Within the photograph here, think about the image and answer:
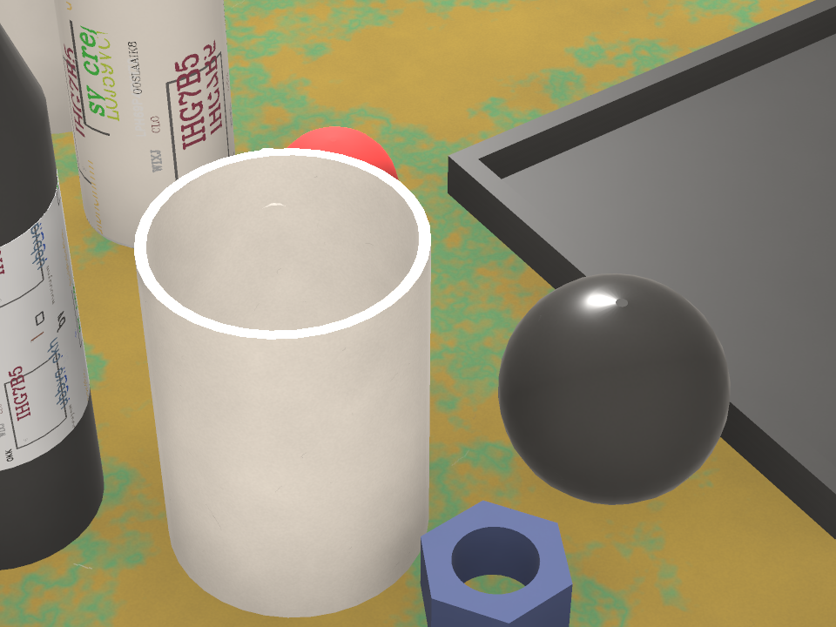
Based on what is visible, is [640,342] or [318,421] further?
[640,342]

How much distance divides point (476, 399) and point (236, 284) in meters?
0.096

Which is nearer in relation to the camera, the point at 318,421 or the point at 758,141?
the point at 318,421

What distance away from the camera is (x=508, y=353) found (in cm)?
56.2

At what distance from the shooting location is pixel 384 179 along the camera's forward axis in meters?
0.525

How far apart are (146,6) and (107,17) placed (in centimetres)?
1.3

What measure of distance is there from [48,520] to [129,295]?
0.113 meters

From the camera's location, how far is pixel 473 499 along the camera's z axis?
22.95 inches

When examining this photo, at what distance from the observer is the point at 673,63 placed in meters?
0.720

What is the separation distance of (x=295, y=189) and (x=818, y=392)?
18.3cm

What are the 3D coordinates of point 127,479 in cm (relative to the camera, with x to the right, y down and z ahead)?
(-8.7, 5.0, 58.9)

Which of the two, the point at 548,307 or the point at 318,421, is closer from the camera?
the point at 318,421

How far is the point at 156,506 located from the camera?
0.581 metres

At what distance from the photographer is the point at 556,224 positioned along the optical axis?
67.3 cm

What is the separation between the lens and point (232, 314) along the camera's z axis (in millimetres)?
565

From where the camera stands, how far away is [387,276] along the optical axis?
54.6 centimetres

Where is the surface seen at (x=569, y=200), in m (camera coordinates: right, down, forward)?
(0.052, -0.039, 0.682)
